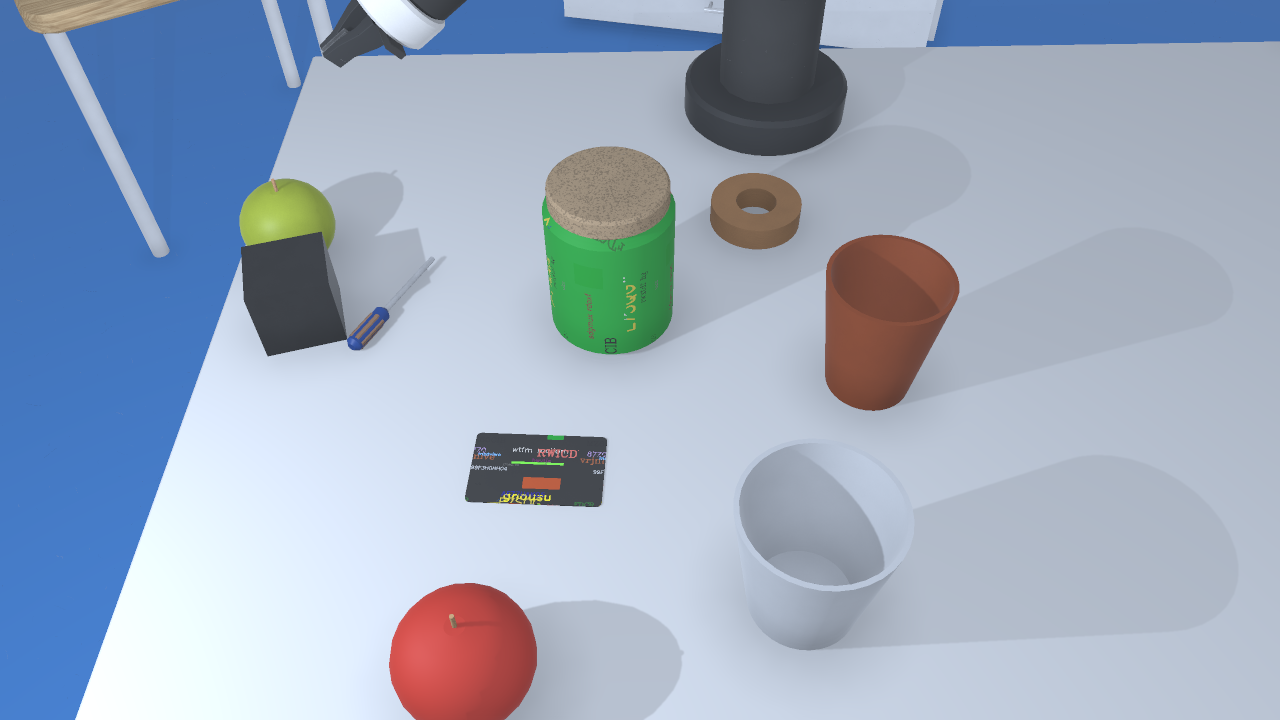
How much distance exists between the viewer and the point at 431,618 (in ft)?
1.622

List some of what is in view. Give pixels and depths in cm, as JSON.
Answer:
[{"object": "screwdriver", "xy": [381, 314], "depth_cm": 71.4}, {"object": "jar", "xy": [610, 248], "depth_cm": 62.2}]

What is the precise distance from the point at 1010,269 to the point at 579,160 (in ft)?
1.134

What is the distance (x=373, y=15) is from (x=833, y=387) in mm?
432

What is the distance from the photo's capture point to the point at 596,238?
0.620 meters

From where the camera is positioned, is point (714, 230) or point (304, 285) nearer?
point (304, 285)

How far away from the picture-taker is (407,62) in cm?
95.3

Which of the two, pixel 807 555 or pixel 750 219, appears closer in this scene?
pixel 807 555

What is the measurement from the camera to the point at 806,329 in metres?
0.718

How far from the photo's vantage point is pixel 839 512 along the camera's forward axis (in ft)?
1.843

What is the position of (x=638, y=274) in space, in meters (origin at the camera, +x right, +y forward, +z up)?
(-0.001, 0.643, 0.055)

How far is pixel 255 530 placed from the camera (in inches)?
23.92

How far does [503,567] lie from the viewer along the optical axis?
0.590 metres

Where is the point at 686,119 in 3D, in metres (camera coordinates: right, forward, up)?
(0.042, 0.890, 0.216)

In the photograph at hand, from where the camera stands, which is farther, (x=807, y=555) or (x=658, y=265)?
(x=658, y=265)

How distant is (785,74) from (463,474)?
0.433m

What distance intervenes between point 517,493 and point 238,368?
0.230 m

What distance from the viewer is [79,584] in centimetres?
132.1
